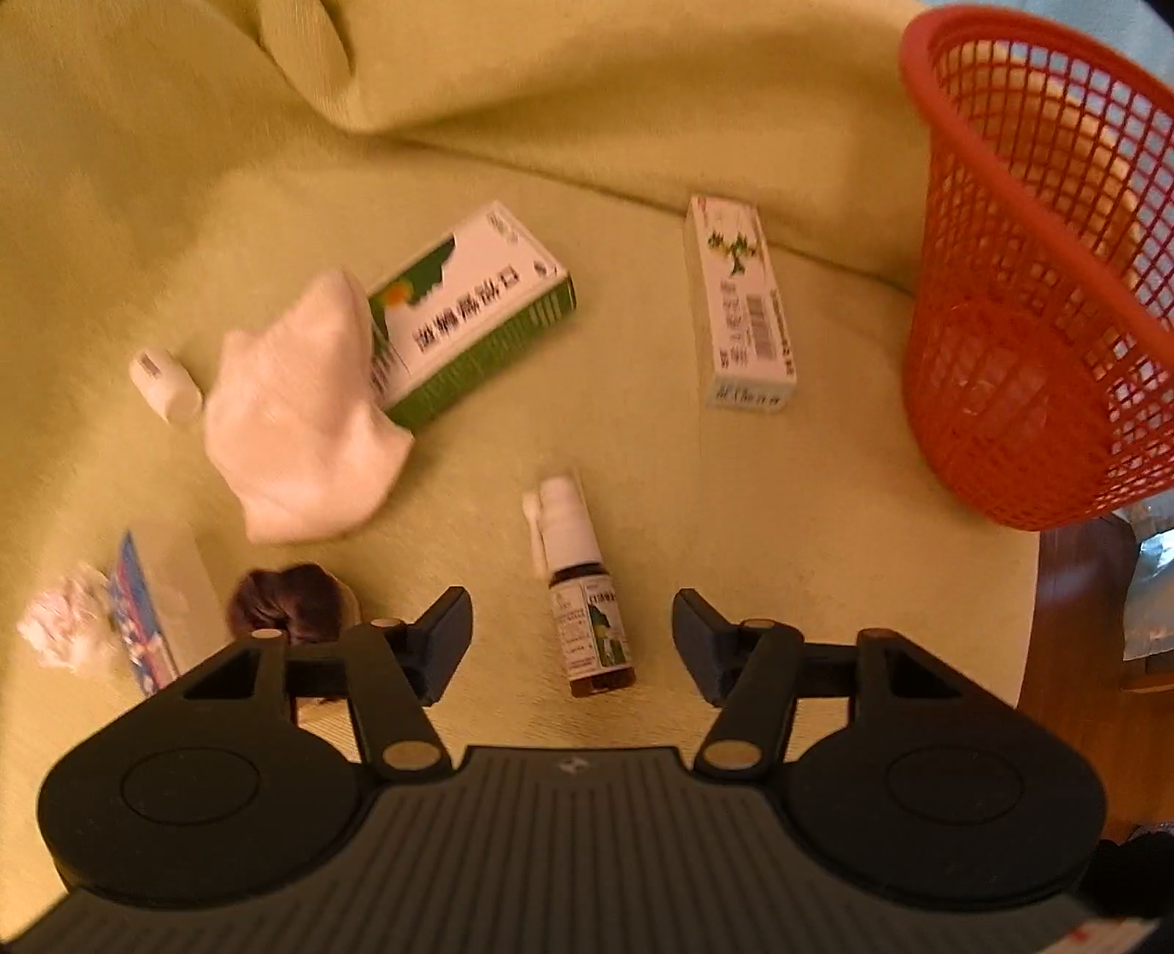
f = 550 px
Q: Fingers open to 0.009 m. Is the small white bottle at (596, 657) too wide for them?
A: Yes.
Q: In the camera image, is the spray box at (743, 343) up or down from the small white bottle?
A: Up.
